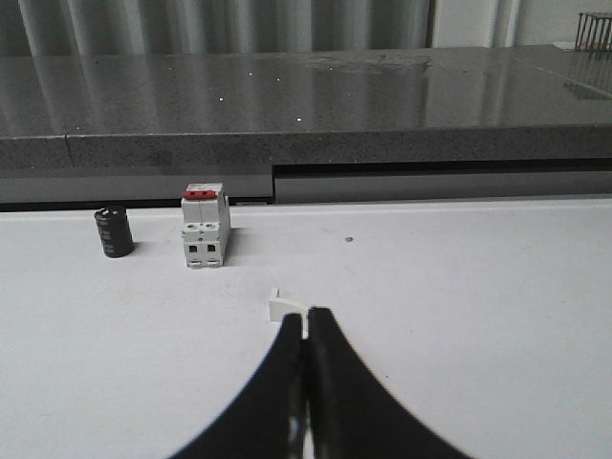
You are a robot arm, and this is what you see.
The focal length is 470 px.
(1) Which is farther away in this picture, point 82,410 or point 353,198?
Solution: point 353,198
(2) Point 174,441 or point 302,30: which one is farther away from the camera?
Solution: point 302,30
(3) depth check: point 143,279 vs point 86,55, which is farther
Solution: point 86,55
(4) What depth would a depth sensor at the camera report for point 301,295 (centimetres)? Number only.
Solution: 42.6
